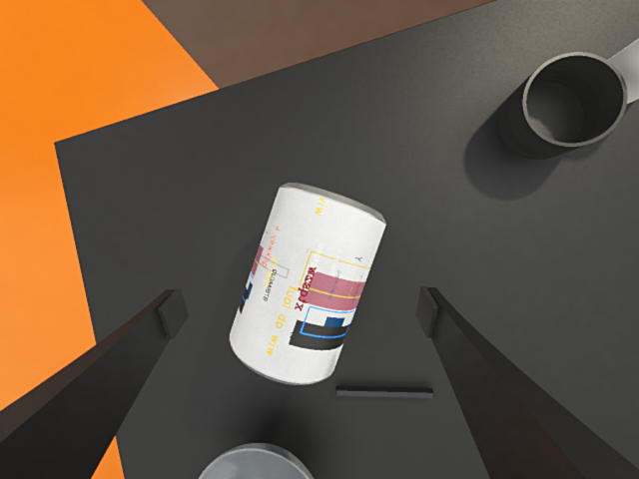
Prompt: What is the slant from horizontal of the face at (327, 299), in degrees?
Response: 29

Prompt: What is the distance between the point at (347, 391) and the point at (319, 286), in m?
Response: 0.12

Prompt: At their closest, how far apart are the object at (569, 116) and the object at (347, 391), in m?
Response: 0.19

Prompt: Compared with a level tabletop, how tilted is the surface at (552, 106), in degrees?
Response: 0

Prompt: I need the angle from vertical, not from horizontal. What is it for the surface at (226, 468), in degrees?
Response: 43

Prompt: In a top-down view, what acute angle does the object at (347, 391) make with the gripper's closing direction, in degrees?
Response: 2

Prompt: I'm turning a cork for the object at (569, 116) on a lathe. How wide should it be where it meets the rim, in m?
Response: 0.06

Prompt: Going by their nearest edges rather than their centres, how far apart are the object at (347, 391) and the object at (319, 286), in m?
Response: 0.04

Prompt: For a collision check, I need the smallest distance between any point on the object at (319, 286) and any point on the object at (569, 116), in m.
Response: 0.11

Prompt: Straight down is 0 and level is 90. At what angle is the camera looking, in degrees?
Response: 7

